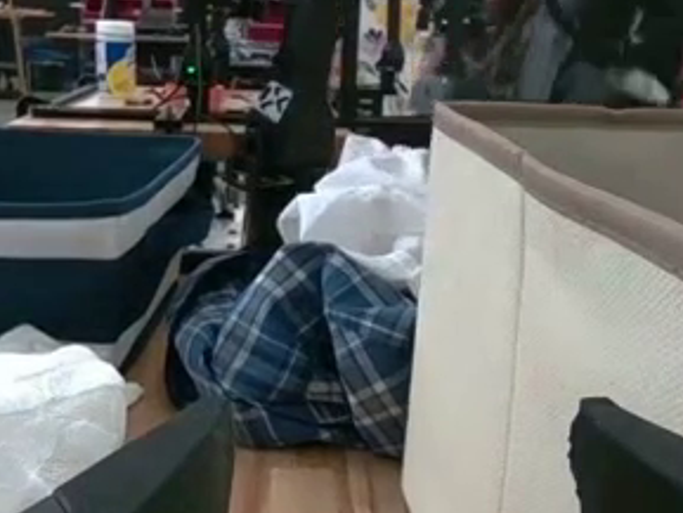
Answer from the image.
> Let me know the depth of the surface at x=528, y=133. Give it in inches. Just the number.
12.3
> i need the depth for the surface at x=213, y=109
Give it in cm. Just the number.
181.0
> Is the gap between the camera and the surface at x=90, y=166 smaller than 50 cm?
No
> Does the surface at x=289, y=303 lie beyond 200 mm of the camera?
Yes
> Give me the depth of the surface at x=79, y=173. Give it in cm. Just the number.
69.0
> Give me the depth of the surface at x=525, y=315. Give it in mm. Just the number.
225
